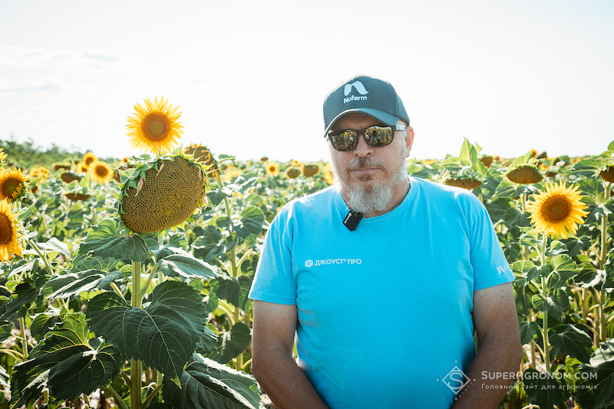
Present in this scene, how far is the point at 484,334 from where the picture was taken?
2.07m

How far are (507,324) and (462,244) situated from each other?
454 millimetres

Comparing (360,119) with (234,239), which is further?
(234,239)

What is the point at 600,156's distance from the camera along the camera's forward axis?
3.66 meters

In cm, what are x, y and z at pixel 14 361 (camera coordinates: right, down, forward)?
(-257, 138, 353)

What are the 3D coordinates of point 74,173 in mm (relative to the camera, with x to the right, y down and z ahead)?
(-4363, -591, 7574)

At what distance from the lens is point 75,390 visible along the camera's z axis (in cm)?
160

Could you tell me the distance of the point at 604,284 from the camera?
332cm

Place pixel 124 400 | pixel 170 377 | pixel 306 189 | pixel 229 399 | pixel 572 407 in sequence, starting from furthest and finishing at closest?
pixel 306 189, pixel 572 407, pixel 124 400, pixel 229 399, pixel 170 377

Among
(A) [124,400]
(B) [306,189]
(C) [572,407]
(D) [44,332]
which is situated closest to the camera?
(D) [44,332]

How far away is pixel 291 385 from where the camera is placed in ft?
6.69

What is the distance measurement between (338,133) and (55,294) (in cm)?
162

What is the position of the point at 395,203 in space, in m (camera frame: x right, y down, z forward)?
(0.52, 0.00, 2.38)

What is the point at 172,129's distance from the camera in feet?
8.73

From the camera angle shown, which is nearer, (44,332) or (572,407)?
(44,332)

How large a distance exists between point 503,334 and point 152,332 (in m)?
1.66

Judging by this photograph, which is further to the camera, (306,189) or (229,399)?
(306,189)

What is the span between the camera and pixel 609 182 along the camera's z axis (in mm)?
3561

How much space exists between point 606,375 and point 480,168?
6.53ft

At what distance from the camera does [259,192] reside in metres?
8.59

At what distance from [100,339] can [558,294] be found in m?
3.17

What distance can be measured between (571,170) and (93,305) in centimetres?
436

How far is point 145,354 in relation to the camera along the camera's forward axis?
152 centimetres
